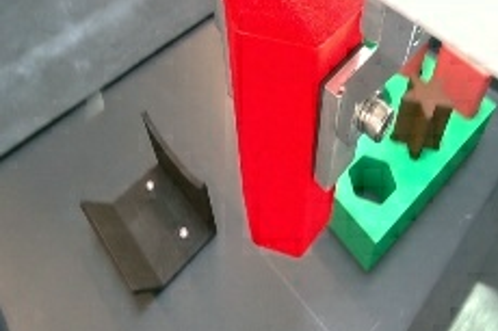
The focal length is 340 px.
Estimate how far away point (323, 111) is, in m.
0.115
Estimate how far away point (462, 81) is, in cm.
39.6
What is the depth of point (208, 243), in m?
0.403
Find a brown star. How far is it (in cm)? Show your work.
Position in the image: (425, 113)
Edges: (399, 110), (444, 125)
Size in pixels = √((444 − 399)² + (125 − 110)²) = 47 px
True size ≈ 5.0 cm
Distance from the camera = focal length × true size / size in pixels = 340 × 5.0 / 47 = 36.2 cm
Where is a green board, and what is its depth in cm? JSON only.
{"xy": [371, 219], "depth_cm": 35.0}
